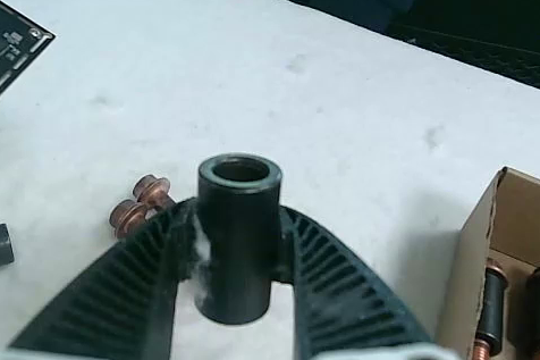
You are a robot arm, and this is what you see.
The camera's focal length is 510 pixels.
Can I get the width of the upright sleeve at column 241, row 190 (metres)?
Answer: I'd estimate 0.021 m.
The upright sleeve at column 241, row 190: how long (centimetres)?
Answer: It's about 4.3 cm long.
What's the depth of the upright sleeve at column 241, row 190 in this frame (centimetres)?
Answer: The camera is 11.8 cm from the upright sleeve at column 241, row 190.
